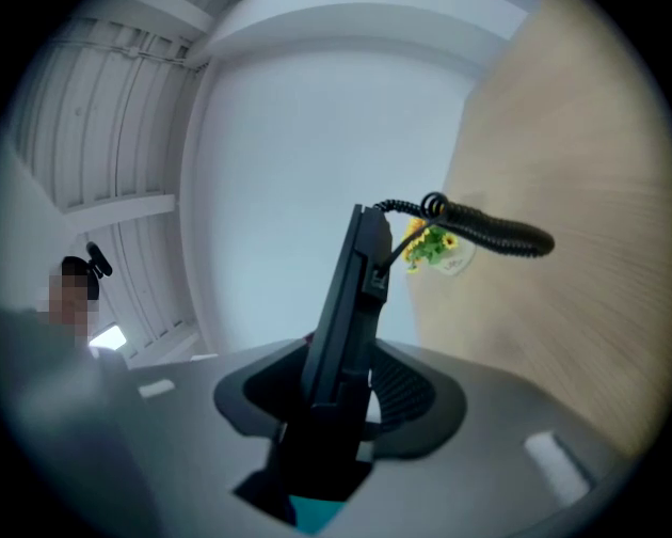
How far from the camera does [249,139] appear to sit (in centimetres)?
77.3

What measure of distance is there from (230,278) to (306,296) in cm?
71.5

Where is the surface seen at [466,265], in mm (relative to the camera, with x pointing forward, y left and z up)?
(321, -313, 7)

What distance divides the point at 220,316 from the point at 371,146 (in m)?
1.991

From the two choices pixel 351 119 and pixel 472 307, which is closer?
pixel 472 307

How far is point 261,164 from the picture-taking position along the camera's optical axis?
0.819 m

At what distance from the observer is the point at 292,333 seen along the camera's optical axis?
1.251 m

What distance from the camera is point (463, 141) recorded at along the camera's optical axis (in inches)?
17.44

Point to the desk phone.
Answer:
[352,307]

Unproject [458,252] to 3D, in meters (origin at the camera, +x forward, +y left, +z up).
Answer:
(0.312, -0.278, 0.036)

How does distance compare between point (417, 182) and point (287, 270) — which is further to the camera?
point (287, 270)

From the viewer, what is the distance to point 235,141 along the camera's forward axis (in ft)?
2.611

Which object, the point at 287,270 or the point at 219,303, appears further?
the point at 219,303

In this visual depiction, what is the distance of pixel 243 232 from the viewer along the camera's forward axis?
3.361 feet

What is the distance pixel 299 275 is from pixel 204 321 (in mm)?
1593

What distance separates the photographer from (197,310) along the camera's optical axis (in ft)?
4.848

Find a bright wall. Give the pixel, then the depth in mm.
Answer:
[282, 189], 847 mm

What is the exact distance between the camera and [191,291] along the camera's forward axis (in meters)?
1.359

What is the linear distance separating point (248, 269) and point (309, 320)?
0.606m
